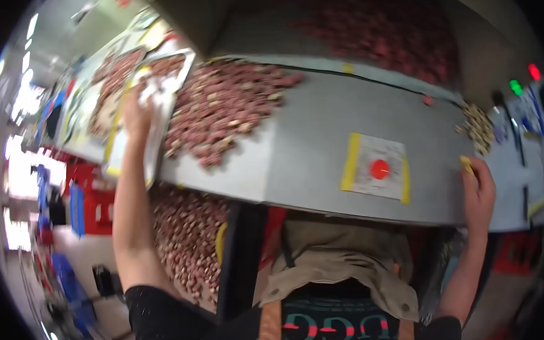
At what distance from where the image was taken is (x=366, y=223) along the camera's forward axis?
0.334 meters

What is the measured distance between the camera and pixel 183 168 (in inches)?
13.25

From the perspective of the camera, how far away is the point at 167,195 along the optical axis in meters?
0.548

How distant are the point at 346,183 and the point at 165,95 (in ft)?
1.383

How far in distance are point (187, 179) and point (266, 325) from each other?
277 millimetres

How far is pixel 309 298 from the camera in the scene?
8.20 inches

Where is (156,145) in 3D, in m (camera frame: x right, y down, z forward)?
(-0.240, -0.052, 0.343)

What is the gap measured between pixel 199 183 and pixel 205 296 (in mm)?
416

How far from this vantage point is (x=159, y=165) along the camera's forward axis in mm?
338

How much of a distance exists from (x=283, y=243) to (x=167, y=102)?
42.1 centimetres

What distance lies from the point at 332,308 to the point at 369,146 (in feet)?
0.779

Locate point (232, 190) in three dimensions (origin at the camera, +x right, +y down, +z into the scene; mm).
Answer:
(-66, 34, 313)

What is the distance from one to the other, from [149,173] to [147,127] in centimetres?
9.4

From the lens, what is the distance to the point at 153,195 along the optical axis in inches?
21.42

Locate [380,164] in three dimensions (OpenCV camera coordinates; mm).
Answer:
(164, -8, 257)

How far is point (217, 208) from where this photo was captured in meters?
0.483

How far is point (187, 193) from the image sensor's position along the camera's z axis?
533 mm

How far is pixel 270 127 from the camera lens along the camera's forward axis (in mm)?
309
